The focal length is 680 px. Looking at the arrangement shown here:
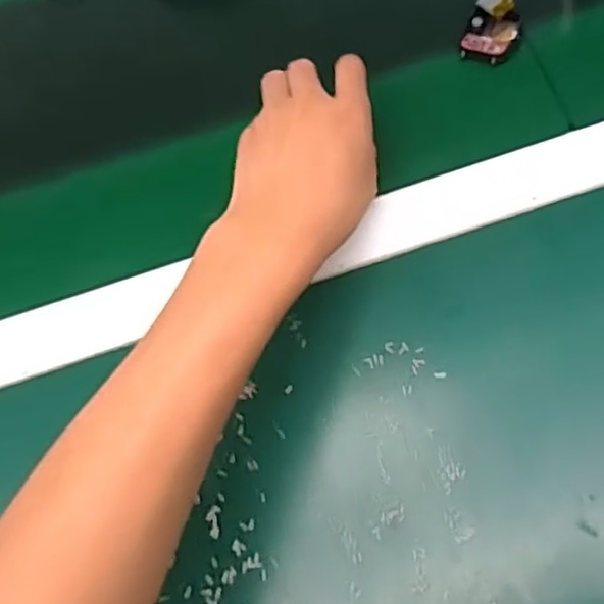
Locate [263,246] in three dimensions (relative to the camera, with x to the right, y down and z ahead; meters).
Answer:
(-0.015, -0.029, 0.326)

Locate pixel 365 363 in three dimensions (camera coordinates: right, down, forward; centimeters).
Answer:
(3.7, 2.9, 36.6)

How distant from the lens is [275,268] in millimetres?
322

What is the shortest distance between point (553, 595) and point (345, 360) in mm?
143

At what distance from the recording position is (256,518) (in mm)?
357

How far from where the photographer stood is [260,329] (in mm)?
318

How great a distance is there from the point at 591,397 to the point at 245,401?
0.18 metres

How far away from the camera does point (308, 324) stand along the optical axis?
1.259 ft

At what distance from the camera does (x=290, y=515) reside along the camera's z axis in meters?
0.35

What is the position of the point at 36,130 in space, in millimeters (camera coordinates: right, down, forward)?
(-398, -279, 1121)

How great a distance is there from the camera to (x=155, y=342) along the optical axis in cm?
31.0

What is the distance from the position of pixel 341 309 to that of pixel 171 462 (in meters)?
0.13

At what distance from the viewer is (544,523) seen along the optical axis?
315 millimetres

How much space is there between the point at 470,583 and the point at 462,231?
17.5 cm

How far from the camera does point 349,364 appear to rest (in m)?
0.37

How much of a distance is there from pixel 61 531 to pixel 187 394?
0.192 ft

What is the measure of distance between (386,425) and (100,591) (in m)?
0.14

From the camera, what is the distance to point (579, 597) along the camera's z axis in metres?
0.30
